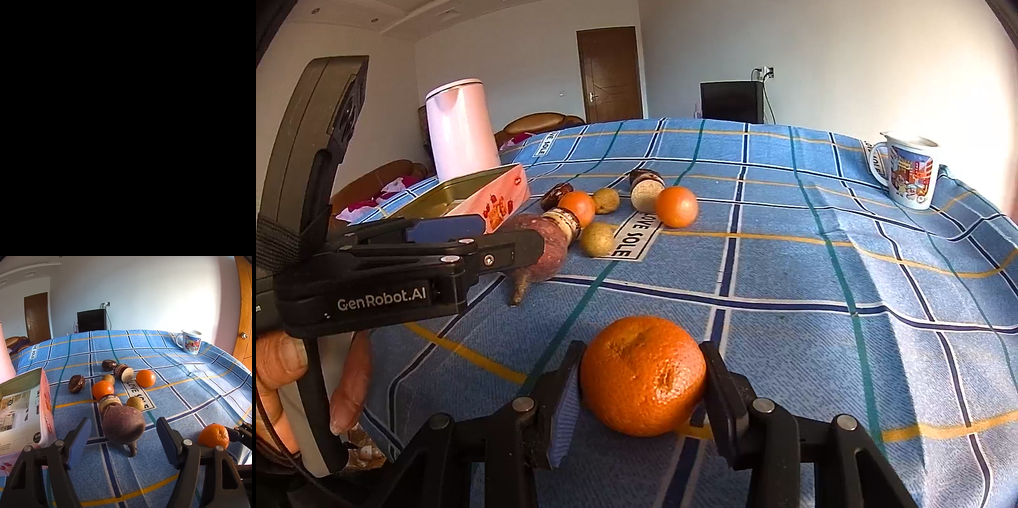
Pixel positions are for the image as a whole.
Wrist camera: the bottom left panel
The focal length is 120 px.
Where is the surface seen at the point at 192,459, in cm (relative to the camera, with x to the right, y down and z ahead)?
(4.1, 4.6, 5.3)

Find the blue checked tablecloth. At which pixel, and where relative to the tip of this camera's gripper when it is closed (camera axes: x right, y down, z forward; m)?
(195, 382), offset (0.170, -0.043, 0.124)

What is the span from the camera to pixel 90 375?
0.267 meters

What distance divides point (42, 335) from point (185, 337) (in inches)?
174.67

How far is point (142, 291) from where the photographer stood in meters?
1.117

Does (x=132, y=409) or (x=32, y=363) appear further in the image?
(x=32, y=363)

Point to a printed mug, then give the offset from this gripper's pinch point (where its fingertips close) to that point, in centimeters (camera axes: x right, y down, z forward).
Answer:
(191, 341), offset (27.3, -21.2, 28.9)

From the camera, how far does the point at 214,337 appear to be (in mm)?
883

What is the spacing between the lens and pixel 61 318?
8.694ft

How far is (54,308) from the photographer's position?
2.685 metres

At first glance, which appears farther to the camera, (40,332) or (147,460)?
(40,332)

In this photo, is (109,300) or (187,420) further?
(109,300)

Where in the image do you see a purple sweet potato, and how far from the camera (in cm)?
(123, 426), 10.9 cm

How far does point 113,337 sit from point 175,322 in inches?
38.91

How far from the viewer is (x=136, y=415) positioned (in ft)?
0.380

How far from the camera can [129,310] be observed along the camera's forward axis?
1361 mm

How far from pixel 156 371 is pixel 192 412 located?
0.473 feet

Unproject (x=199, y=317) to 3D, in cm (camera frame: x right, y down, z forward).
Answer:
(73.8, -65.5, 90.0)

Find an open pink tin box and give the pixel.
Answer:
(17, 417)

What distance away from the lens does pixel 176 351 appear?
1.491 ft

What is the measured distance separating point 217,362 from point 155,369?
0.300 meters
